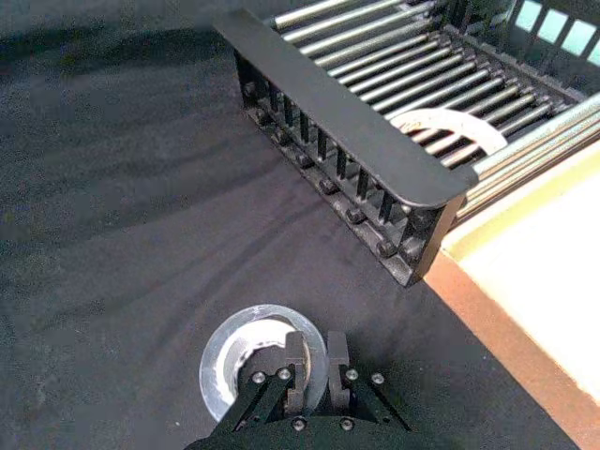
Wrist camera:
Let me know the depth of the surface at x=198, y=281. -> ~23.5 cm
I'm trying to tell which is farther from the camera, the surface at x=521, y=27 or the surface at x=253, y=222. -> the surface at x=521, y=27
Quick sanity check: the surface at x=31, y=362 more than 10 cm out from the camera? Answer yes or no. -> yes
